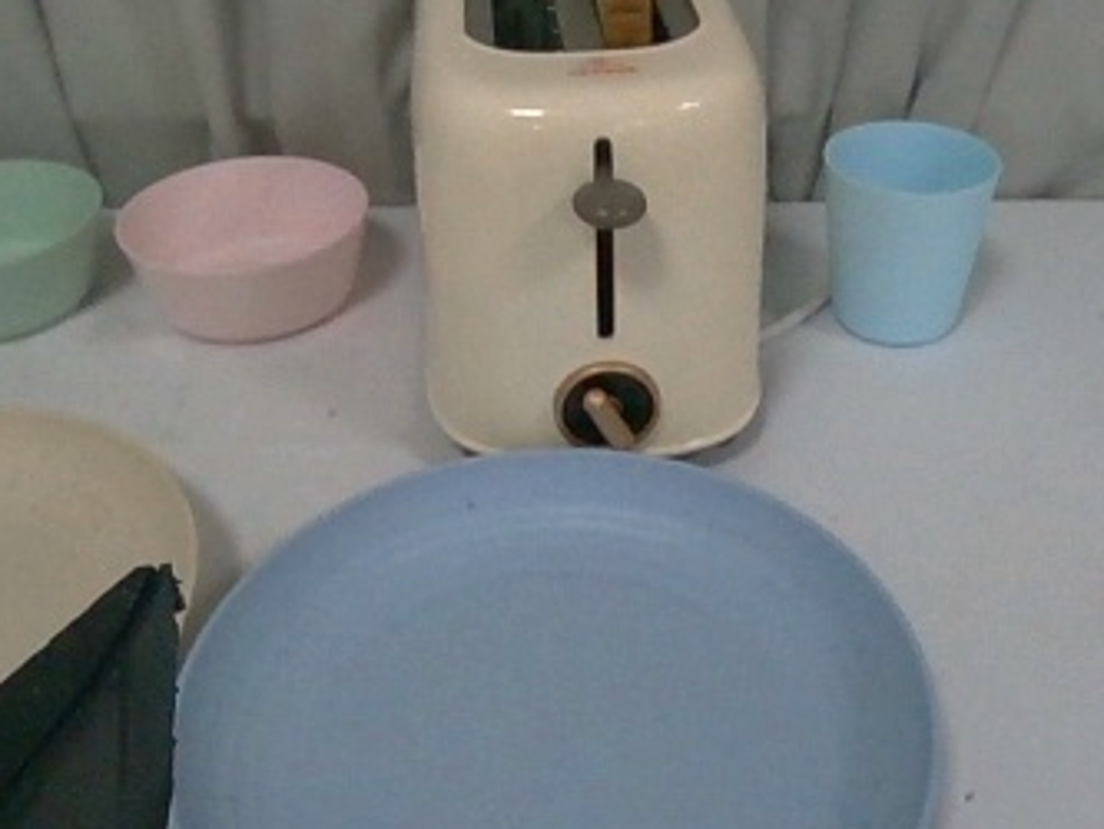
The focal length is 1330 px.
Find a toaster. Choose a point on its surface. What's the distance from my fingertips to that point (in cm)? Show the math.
Where the fingertips would meet: pixel (658, 574), depth ≈ 10.0 cm
Toaster: pixel (588, 170), depth ≈ 45.0 cm
Ahead = object depth − fingertip depth = 45.0 − 10.0 = 35.0 cm
Right of the fingertips ≈ 0.3 cm
Down from the fingertips ≈ -5.9 cm
Distance = √(ahead² + right² + down²) = √(35.0² + 0.3² + (-5.9)²) = 35.5 cm
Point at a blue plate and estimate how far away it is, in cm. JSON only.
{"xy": [558, 741], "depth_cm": 40.6}
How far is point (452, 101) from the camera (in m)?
0.460
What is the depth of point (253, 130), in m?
0.693
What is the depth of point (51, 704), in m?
0.085
